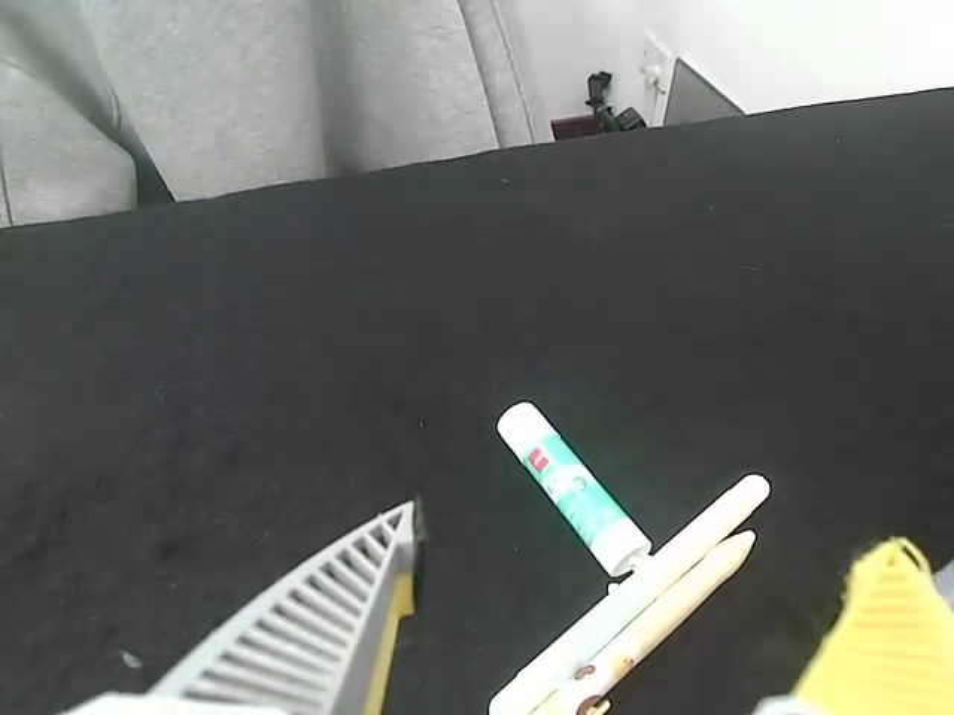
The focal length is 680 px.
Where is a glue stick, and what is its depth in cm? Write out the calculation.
Location: (594, 514)
Opposite edges: (506, 413), (634, 562)
Size in pixels = √((634 − 506)² + (562 − 413)²) = 196 px
True size ≈ 8.2 cm
Depth = focal length × true size / size in pixels = 680 × 8.2 / 196 = 28.4 cm
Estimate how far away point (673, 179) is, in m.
0.405
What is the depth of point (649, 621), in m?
0.236
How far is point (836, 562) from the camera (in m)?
0.252
